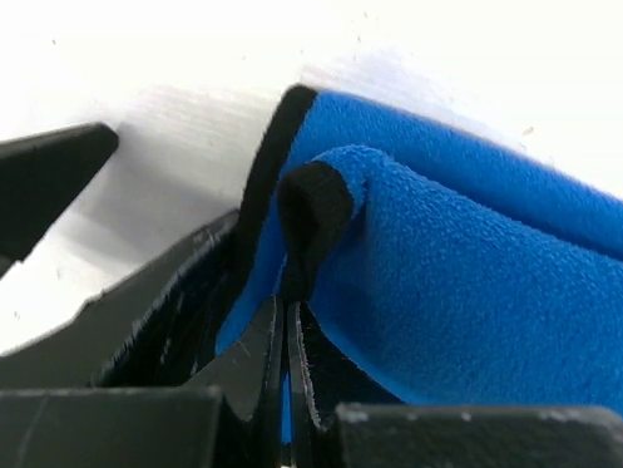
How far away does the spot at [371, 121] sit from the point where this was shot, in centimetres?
approx. 13.7 cm
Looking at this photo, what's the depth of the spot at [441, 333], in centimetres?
approx. 12.7 cm
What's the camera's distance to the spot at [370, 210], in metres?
approx. 0.130 m
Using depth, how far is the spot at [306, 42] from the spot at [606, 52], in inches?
approx. 3.1 in
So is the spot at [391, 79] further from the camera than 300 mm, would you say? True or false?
false
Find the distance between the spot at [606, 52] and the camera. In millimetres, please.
approx. 126 mm
